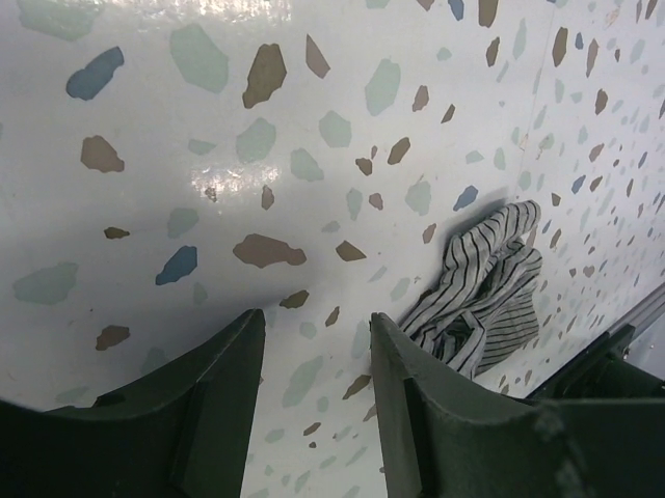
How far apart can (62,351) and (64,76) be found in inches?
2.97

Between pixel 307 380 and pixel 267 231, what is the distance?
8.0 cm

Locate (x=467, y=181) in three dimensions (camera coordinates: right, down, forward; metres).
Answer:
(0.065, -0.036, 0.206)

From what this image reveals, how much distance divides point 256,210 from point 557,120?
0.199 metres

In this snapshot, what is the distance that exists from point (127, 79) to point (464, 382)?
0.356 feet

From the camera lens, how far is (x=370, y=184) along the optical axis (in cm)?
16.7

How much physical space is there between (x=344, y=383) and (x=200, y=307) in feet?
0.317

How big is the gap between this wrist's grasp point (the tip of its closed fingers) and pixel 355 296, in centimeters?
4.1

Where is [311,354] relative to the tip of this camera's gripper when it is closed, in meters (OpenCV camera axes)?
(-0.004, 0.022, 0.034)

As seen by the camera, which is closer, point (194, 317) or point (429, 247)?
point (194, 317)

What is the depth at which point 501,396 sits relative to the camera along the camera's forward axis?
0.237 feet

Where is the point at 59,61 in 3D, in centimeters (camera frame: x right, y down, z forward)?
(-6.5, -4.4, 9.3)

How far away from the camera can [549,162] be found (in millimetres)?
252

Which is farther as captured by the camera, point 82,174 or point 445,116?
point 445,116

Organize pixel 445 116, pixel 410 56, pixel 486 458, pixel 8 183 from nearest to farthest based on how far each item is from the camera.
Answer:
1. pixel 486 458
2. pixel 8 183
3. pixel 410 56
4. pixel 445 116

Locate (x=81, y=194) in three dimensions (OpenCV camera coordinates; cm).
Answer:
(-6.8, -1.5, 10.5)

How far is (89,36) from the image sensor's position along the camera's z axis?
0.310 ft

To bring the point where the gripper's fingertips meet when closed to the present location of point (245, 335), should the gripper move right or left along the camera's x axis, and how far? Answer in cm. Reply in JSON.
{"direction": "left", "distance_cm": 1.8}

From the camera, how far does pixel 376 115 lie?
0.155 m

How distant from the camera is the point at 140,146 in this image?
11.0 cm

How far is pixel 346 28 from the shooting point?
0.134m

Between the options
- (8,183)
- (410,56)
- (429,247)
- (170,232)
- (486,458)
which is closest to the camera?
(486,458)

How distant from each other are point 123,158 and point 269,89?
0.048 meters

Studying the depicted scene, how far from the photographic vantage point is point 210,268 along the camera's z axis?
136 mm

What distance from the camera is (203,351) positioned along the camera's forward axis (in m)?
0.099

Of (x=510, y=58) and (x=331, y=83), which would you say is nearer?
(x=331, y=83)

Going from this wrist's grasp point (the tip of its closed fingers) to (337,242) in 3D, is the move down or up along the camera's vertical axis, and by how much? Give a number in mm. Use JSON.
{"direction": "up", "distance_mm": 29}
